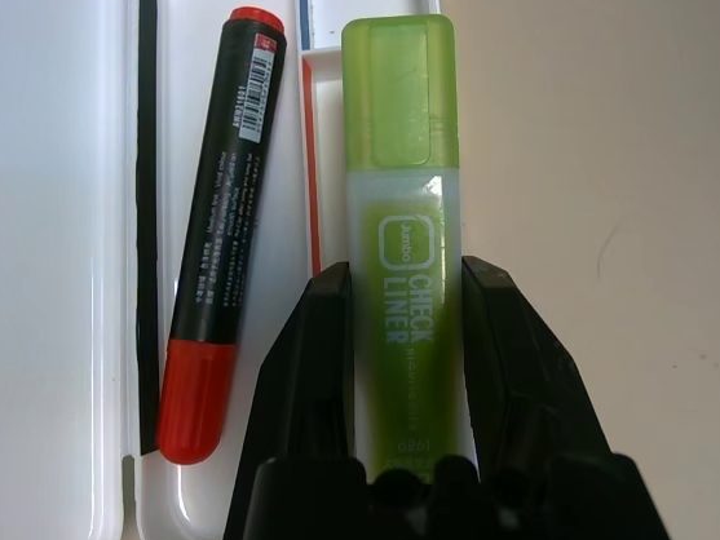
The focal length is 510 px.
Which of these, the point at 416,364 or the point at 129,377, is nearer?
the point at 416,364

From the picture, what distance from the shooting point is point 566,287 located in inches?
5.52

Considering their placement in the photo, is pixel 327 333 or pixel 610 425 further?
pixel 610 425

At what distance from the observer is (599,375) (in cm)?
13.6

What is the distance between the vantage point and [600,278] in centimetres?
14.0

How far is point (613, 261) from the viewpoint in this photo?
14.0 cm

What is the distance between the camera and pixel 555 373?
8.1 cm

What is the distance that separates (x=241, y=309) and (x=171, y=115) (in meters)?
0.065

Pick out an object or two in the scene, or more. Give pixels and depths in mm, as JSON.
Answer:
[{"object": "red marker", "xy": [219, 221], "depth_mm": 137}, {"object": "green highlighter", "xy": [402, 194], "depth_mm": 108}]

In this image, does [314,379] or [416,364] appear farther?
[416,364]

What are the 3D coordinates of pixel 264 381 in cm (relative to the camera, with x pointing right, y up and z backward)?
(-1.5, -1.8, -8.2)

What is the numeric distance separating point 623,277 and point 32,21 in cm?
17.1

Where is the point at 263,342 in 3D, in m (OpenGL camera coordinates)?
(-0.027, -0.020, -0.144)

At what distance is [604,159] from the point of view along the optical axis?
0.144 m

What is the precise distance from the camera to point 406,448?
10.6cm

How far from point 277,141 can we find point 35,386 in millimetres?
90

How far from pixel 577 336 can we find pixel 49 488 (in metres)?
0.139

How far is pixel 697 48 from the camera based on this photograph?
146mm
